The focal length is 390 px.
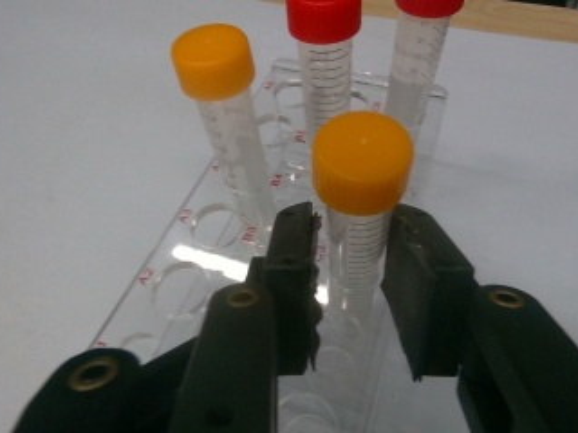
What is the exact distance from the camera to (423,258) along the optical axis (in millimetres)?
74

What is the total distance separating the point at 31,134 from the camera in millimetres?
273

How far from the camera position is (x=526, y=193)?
21.4cm

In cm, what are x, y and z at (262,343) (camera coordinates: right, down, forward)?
(-0.4, 1.9, 6.0)

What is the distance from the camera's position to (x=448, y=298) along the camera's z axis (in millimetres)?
70

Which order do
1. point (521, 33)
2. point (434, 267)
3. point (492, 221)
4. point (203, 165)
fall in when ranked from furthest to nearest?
1. point (521, 33)
2. point (203, 165)
3. point (492, 221)
4. point (434, 267)

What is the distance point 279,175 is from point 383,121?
3.05 inches

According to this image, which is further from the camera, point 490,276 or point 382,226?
point 490,276

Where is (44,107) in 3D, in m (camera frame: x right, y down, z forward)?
(-0.174, -0.078, 0.289)

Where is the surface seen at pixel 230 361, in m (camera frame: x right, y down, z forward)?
(-0.008, 0.021, 0.056)

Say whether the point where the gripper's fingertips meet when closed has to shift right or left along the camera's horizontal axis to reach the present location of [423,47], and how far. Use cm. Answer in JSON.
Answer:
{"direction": "right", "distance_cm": 2.8}

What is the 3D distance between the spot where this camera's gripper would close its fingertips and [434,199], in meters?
0.125

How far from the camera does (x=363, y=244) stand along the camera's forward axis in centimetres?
8.4

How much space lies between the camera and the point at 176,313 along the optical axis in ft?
0.384

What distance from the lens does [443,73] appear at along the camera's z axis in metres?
0.280

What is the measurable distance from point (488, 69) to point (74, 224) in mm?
294

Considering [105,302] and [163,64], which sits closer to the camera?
[105,302]

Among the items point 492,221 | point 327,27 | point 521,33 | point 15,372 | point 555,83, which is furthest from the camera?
point 521,33

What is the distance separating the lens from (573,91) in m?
0.259

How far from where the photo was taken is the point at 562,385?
49 mm

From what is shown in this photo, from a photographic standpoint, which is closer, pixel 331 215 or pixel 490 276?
pixel 331 215

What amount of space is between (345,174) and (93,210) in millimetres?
208

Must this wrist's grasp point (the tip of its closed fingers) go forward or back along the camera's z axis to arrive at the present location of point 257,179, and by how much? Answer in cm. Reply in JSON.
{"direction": "forward", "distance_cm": 2.4}

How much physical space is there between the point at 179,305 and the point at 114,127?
7.67 inches

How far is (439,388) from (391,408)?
22 millimetres

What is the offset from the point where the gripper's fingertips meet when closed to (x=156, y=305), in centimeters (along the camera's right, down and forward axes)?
(-5.5, 2.0, 0.8)

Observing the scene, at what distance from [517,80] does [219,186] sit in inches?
9.56
